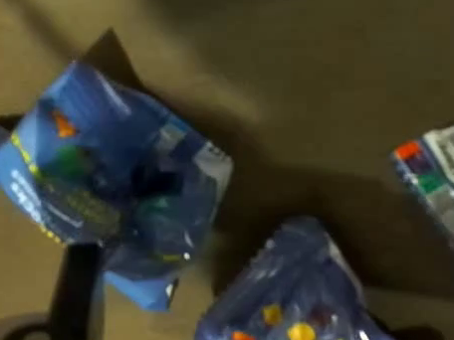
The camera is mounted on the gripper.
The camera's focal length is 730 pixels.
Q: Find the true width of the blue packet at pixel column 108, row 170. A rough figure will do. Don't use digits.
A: Fifty-one millimetres
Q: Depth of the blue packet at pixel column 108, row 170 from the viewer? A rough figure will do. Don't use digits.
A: One hundred seventy-one millimetres
